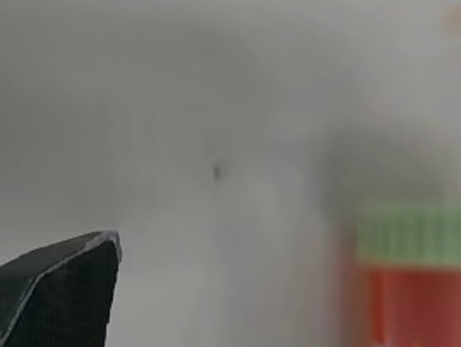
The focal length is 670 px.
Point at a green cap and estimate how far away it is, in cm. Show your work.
Pixel: (419, 236)
Edges: (440, 205), (440, 268)
Apparent span = 268 - 205 = 63 px
Real span ≈ 1.4 cm
Depth = focal length × real span / apparent span = 670 × 1.4 / 63 = 14.9 cm
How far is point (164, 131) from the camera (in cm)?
13.8
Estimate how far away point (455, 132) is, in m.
0.153
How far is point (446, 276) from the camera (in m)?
0.141
